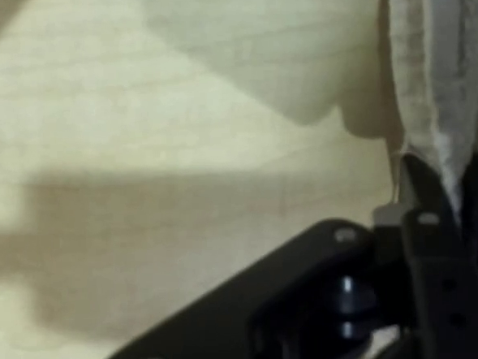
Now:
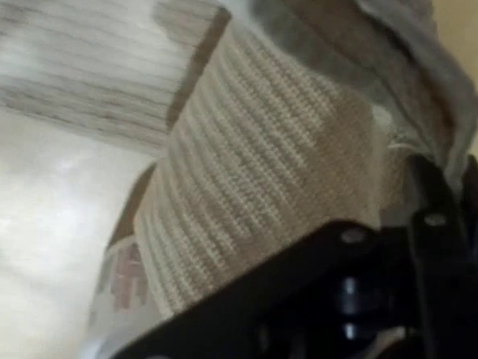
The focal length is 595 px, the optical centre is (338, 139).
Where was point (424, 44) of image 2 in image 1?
moved
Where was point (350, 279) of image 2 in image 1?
on the gripper
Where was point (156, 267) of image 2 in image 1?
out of view
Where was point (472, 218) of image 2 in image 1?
on the gripper
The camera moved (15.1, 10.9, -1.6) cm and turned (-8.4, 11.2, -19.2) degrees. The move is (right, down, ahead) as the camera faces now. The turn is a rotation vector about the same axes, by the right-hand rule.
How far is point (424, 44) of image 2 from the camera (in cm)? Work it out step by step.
In image 1: it moved, so can't triangulate
Estimated depth ≈ 16.4 cm
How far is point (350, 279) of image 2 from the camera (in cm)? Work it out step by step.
In image 1: it moves with the camera, so can't triangulate
Estimated depth ≈ 11.4 cm
